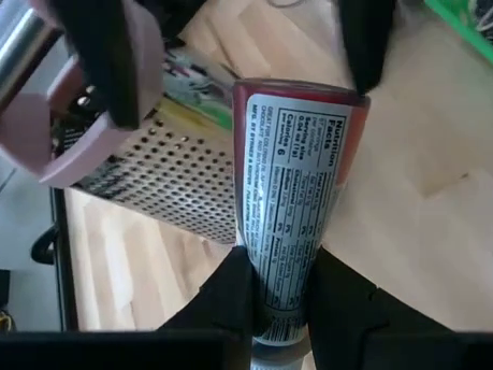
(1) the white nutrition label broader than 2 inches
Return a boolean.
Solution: False
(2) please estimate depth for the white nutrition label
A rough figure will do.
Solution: 3 inches.
